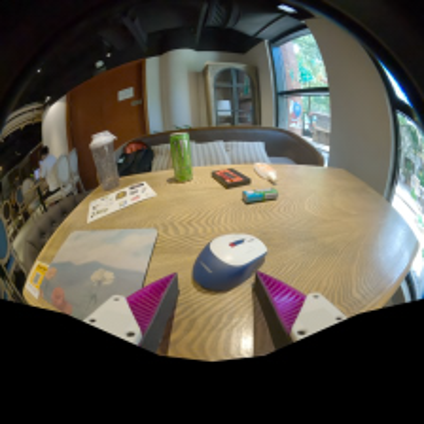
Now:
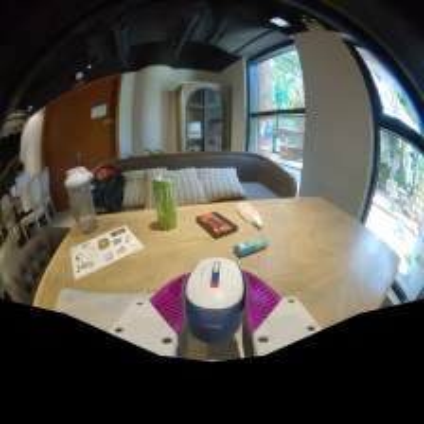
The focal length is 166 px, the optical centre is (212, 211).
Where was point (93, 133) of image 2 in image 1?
[122, 114]
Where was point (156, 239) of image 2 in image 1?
[169, 189]
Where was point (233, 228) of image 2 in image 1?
[246, 180]
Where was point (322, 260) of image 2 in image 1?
[338, 218]
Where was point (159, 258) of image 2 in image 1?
[168, 202]
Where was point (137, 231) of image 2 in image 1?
[154, 184]
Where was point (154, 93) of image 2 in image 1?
[181, 74]
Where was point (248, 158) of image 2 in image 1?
[276, 133]
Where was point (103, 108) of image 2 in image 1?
[129, 91]
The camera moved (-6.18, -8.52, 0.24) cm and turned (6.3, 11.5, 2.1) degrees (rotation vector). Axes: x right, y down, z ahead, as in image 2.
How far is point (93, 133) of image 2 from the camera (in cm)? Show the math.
In image 1: (122, 114)
Lens distortion: too large to triangulate
Estimated depth ≈ 215.4 cm
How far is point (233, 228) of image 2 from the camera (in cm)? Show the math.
In image 1: (246, 180)
Lens distortion: small
Without the rotation = (246, 180) rotated by (-6.3, -11.5, -2.1) degrees = (211, 198)
Shift in y = 198 - 228 = -30 px
Pixels from centre = 198 - 211 = -13 px
Depth = (focal length * move down - pixels from centre * move ahead) / shift = (166 * (-8.52) - (-13) * 0.24) / (-30) = (-1414.32 - (-3.12)) / (-30) = -1411.2 / (-30) = 47.0 cm
